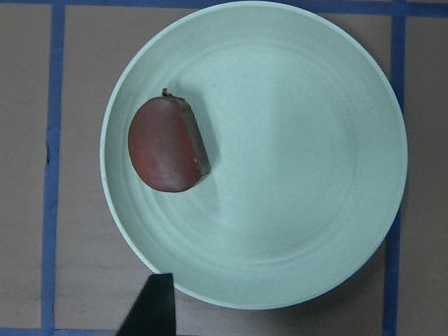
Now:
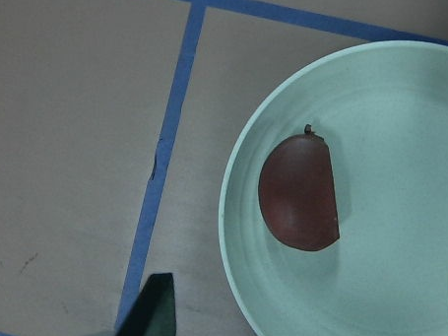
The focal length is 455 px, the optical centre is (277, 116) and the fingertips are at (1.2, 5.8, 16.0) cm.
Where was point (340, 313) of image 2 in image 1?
[228, 243]
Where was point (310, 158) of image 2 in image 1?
[165, 114]
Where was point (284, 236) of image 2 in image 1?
[155, 184]
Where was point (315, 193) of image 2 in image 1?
[173, 143]
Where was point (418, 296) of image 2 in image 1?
[289, 215]
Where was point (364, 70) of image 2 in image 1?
[206, 34]
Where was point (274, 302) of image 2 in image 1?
[169, 246]
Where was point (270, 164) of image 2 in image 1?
[133, 127]
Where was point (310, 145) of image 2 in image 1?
[166, 104]
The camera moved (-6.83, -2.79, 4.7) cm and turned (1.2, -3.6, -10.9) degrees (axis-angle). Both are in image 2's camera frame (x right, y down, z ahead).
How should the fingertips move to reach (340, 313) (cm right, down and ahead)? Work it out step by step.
Same point in image 1: (228, 243)
Lens distortion: small
Without the rotation = (228, 243) rotated by (-1.2, 3.6, 10.9) degrees = (232, 244)
Disparity in x = 232 − 340 = -108 px
Pixels from centre = 232 − 277 = -45 px
Depth = (focal length × move right − pixels from centre × move ahead) ÷ disparity = (455 × (-6.83) − (-45) × 4.7) ÷ (-108) = (-3107.65 − (-211.5)) ÷ (-108) = -2896.15 ÷ (-108) = 26.8 cm
Right of the camera = (x − centre x) × depth ÷ focal length = (340 − 277) × 26.8 ÷ 455 = 3.7 cm
Down from the camera = (y − centre y) × depth ÷ focal length = (313 − 116) × 26.8 ÷ 455 = 11.6 cm
Offset = (right, down, depth) − fingertips = (3.7, 11.6, 26.8) − (1.2, 5.8, 16.0) = (2.5, 5.8, 10.8) cm
Between the fingers? no
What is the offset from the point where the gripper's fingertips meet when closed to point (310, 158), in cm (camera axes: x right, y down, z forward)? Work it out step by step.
Same point in image 1: (165, 114)
Lens distortion: small
Without the rotation = (165, 114) rotated by (-1.2, 3.6, 10.9) degrees = (196, 105)
Disparity in x = 196 − 310 = -114 px
Pixels from centre = 196 − 277 = -81 px
Depth = (focal length × move right − pixels from centre × move ahead) ÷ disparity = (455 × (-6.83) − (-81) × 4.7) ÷ (-114) = (-3107.65 − (-380.7)) ÷ (-114) = -2726.95 ÷ (-114) = 23.9 cm
Right of the camera = (x − centre x) × depth ÷ focal length = (310 − 277) × 23.9 ÷ 455 = 1.7 cm
Down from the camera = (y − centre y) × depth ÷ focal length = (158 − 116) × 23.9 ÷ 455 = 2.2 cm
Offset = (right, down, depth) − fingertips = (1.7, 2.2, 23.9) − (1.2, 5.8, 16.0) = (0.5, -3.6, 7.9) cm
Between the fingers? no
